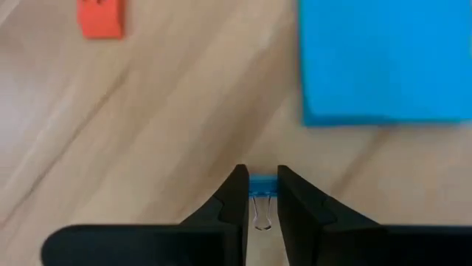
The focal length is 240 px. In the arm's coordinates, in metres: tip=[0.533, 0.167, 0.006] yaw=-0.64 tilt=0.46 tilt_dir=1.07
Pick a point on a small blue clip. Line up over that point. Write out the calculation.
Small blue clip: at (258, 182)
Spot straight below the gripper: (260, 174)
Error right in the image ≈ 0.000 m
Error up in the image ≈ -0.003 m
Image right, in the arm's axes = (cos(yaw), sin(yaw)) = (cos(-0.64), sin(-0.64)) = (0.802, -0.597)
Image up, in the arm's axes = (-sin(yaw), cos(yaw)) = (0.597, 0.802)
Move = error right × image right + error up × image up = 0.000 × (0.802, -0.597) + (-0.003) × (0.597, 0.802) = (-0.002, -0.002) m
Target = tip + move = (0.533, 0.167) + (-0.002, -0.002) = (0.531, 0.165) m
Length of the move = √((-0.002)² + (-0.002)²) = 0.003 m
Lined up before moving (within 0.02 m)? 0.003 < 0.02, so yes
